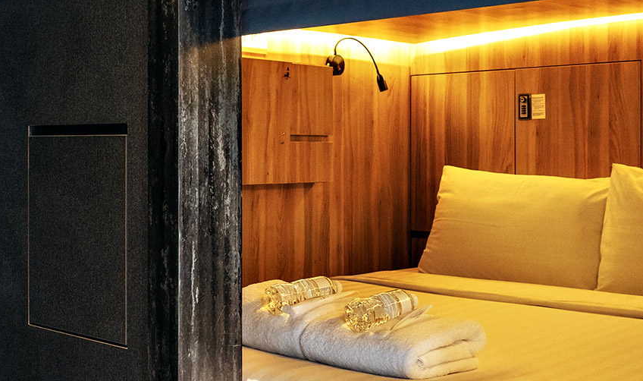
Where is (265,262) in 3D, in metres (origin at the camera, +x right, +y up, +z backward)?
(-0.23, -0.29, -3.81)

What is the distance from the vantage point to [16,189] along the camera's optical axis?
216 cm

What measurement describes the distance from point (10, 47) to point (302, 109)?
183 centimetres

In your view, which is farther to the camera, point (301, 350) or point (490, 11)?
point (490, 11)

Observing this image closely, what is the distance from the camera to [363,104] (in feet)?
13.6

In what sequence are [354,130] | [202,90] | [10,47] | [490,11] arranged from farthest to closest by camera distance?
[354,130], [490,11], [10,47], [202,90]

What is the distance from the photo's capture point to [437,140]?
4287mm

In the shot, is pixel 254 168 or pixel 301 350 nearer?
pixel 301 350

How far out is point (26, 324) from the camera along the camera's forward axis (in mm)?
2122

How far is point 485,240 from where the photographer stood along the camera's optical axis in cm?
383

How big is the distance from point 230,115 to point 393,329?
0.74 meters

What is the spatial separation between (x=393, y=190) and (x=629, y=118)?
1059 mm

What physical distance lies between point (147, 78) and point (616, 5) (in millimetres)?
2143

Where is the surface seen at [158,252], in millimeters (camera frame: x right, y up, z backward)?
(-311, -118, -1754)

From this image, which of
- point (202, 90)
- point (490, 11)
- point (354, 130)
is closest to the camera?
point (202, 90)

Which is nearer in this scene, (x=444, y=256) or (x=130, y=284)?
(x=130, y=284)

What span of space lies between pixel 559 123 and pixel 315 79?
0.99 metres

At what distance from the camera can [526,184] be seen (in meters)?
3.84

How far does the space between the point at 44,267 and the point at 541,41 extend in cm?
256

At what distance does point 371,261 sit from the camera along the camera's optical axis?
14.0 feet

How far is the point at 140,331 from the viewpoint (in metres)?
1.85

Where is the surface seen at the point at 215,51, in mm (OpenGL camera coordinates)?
(-203, 266, -1780)

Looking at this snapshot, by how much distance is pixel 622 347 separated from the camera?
2592 mm
